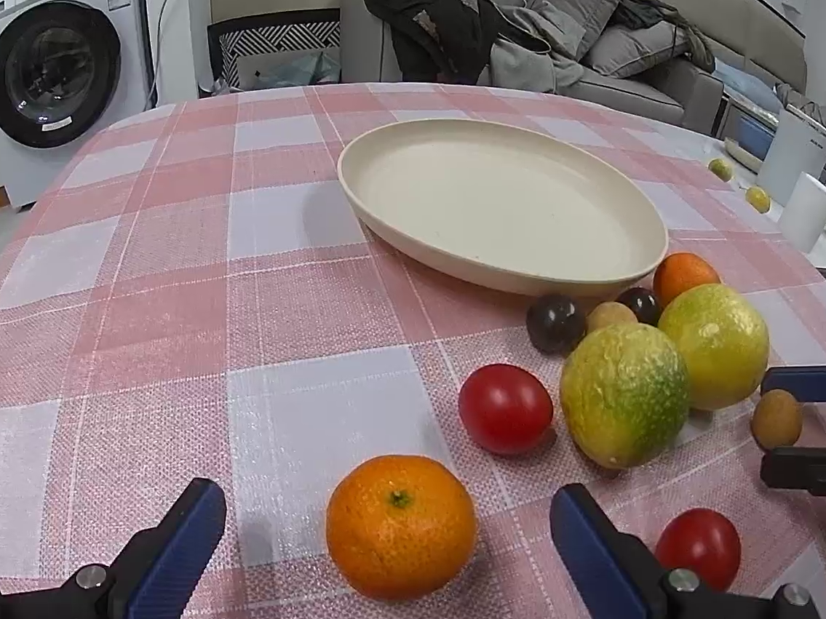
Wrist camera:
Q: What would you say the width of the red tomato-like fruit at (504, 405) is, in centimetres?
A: That'd be about 3.1 cm.
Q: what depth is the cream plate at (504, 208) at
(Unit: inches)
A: Depth: 10.0 in.
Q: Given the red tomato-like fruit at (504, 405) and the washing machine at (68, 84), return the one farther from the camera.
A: The washing machine, by depth.
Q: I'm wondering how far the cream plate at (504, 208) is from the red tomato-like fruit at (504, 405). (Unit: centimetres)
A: Approximately 16.3 cm.
